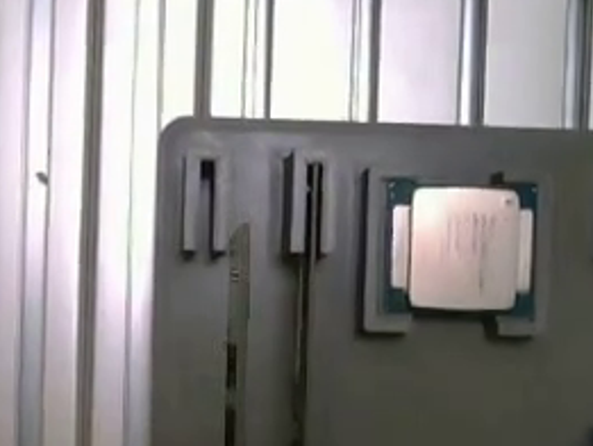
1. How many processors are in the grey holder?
There is one processor in the holder.
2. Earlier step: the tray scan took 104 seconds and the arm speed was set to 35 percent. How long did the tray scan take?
104 seconds
3. For the log: distance between the square metal-lidded processor at pixel (457, 246) and the point at (491, 344) (centimetres)?
~4.1 cm.
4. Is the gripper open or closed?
No gripper fingers can be made out in this photo, so I can't tell.
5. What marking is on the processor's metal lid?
Faint lines of printed text
